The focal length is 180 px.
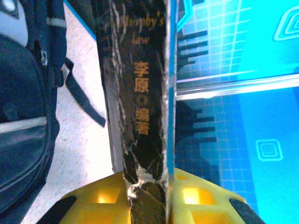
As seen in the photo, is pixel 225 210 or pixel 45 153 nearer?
pixel 225 210

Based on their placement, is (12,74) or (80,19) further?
(80,19)

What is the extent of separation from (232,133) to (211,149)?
106 millimetres

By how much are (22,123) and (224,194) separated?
0.220 meters

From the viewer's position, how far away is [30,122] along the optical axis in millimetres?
212

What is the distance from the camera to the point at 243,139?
0.695 meters

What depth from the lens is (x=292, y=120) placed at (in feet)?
2.172

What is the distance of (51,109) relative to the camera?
25.5 centimetres

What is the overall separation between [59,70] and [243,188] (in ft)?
2.255

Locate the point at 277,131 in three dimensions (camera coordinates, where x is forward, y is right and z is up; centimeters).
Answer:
(66.7, 47.5, -7.1)

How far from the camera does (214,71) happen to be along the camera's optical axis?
0.686m

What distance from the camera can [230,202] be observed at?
0.060 metres

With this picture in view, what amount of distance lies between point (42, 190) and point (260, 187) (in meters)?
0.671

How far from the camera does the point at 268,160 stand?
2.121 ft

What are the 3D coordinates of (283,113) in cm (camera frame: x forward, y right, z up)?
(67.9, 50.7, -0.5)

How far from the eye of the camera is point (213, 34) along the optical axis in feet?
1.694

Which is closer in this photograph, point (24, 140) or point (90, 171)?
point (24, 140)
